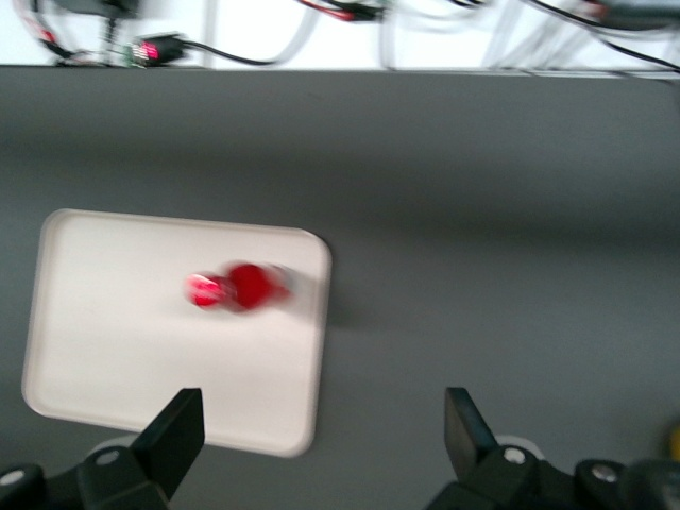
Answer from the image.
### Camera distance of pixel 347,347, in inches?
roughly 19 in

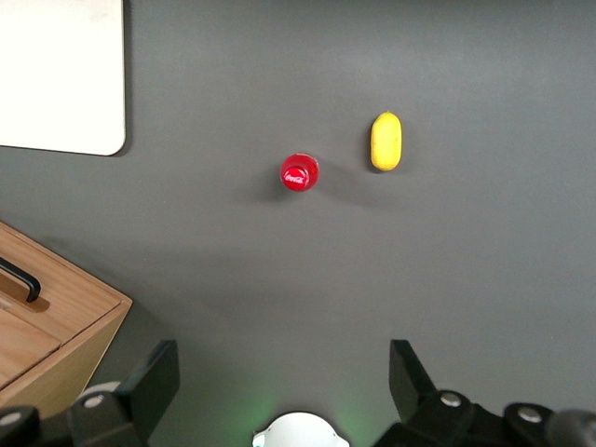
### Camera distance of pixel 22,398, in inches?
roughly 16 in

